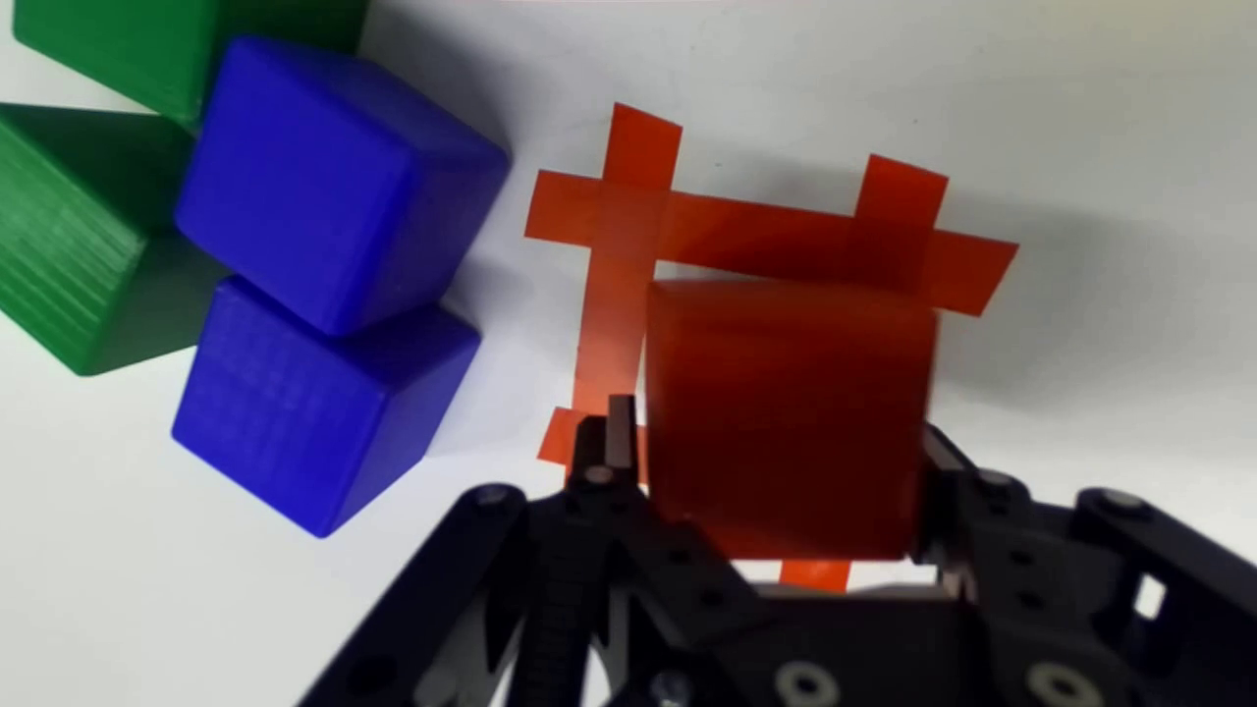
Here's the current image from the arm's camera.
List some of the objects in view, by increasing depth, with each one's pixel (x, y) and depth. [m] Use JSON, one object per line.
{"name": "blue cube", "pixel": [345, 194], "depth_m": 0.139}
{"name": "blue cube", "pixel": [316, 426], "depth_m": 0.157}
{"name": "green block", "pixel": [95, 266], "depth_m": 0.161}

